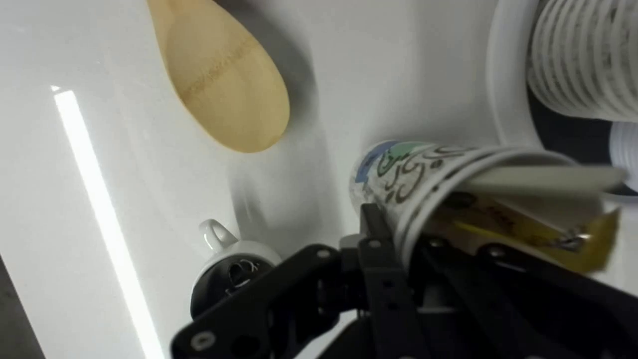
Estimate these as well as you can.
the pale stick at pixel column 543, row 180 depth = 12.4 centimeters
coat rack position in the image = no coat rack in view
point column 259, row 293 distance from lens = 10.1 centimeters
